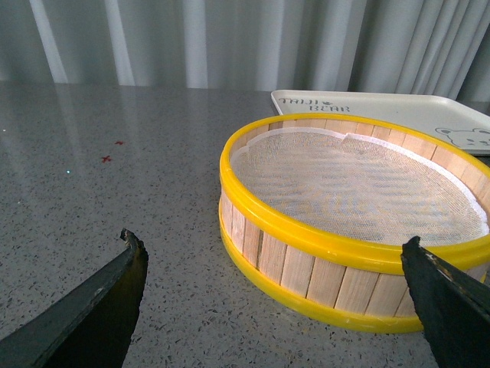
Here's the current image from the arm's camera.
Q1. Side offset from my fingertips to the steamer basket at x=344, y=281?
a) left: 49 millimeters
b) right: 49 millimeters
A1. b) right: 49 millimeters

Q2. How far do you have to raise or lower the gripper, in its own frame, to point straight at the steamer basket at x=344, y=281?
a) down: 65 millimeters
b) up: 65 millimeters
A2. a) down: 65 millimeters

